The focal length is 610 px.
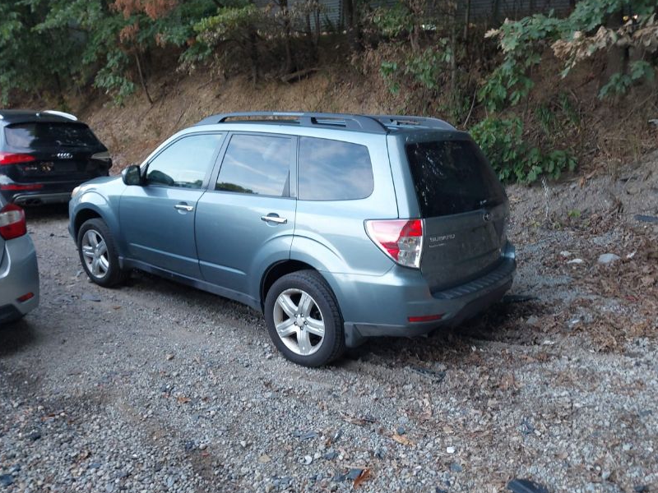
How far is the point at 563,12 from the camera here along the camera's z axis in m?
10.3

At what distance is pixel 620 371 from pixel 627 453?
3.35 ft

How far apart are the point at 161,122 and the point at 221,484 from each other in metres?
13.1

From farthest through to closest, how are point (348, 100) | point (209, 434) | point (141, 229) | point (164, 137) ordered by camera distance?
point (164, 137)
point (348, 100)
point (141, 229)
point (209, 434)

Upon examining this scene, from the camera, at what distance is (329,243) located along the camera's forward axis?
4.41 m

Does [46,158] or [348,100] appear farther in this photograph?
[348,100]

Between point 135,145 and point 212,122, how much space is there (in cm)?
1010

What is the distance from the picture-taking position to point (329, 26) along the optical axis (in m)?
12.9

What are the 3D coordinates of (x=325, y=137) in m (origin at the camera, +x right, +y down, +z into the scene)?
(-0.03, -0.84, 4.69)

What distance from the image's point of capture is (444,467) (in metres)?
3.42

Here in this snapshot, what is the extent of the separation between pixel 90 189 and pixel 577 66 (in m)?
7.51

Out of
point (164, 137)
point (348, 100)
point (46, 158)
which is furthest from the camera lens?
point (164, 137)

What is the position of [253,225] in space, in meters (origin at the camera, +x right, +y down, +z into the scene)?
(-0.60, -0.17, 4.90)

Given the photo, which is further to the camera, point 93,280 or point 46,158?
point 46,158

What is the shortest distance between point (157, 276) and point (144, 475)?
3.50 m

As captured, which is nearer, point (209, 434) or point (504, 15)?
point (209, 434)

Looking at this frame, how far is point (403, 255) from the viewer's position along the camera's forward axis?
162 inches

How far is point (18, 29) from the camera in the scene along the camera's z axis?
588 inches

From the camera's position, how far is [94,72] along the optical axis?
16965 millimetres

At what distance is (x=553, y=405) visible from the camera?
13.0 ft

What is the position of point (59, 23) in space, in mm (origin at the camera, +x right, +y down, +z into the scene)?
(-6011, -4984, 13710)

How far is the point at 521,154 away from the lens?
876cm

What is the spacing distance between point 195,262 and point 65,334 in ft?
4.18
